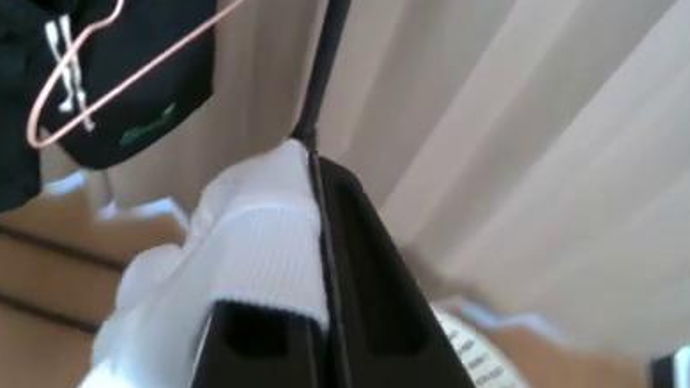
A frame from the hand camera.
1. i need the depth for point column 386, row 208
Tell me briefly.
Point column 386, row 208 lies at roughly 119.7 centimetres from the camera.
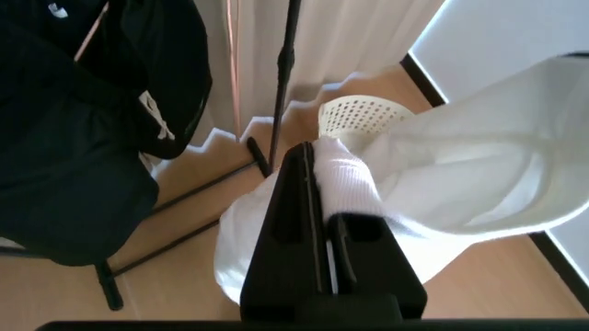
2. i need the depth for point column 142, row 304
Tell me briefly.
Point column 142, row 304 lies at roughly 113.8 centimetres from the camera.
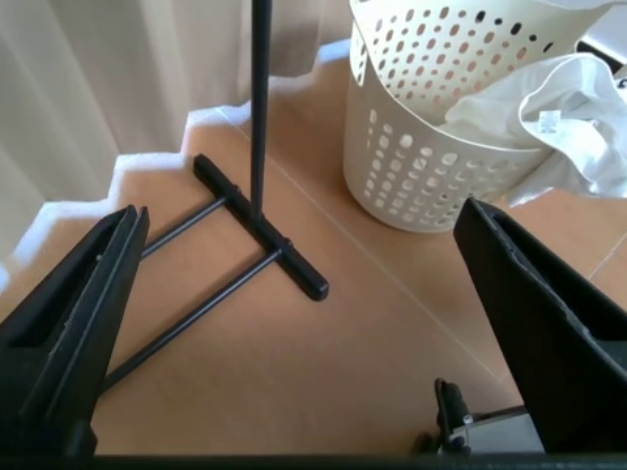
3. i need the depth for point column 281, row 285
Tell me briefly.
Point column 281, row 285 lies at roughly 83.3 centimetres from the camera.
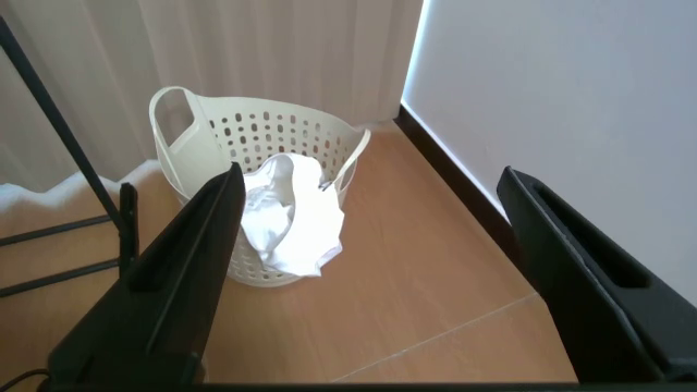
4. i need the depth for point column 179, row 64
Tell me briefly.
Point column 179, row 64 lies at roughly 94.3 centimetres from the camera.
